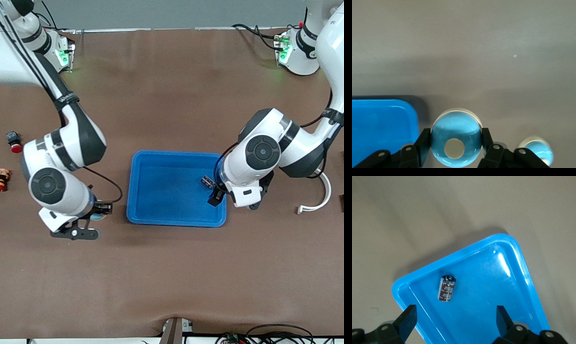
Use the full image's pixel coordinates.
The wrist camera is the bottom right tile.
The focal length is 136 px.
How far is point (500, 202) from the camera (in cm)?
23.8
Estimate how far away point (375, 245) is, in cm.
27.5
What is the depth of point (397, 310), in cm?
32.1
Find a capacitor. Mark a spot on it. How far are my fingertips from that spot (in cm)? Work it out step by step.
Where the fingertips would meet: pixel (456, 312), depth ≈ 16.4 cm
Capacitor: pixel (446, 288), depth ≈ 26.0 cm
Forward = object depth − fingertip depth = 26.0 − 16.4 = 9.6 cm
Right of the fingertips ≈ -2.5 cm
Down from the fingertips ≈ -1.1 cm
Distance = √(forward² + right² + down²) = √(9.6² + (-2.5)² + (-1.1)²) = 10.0 cm
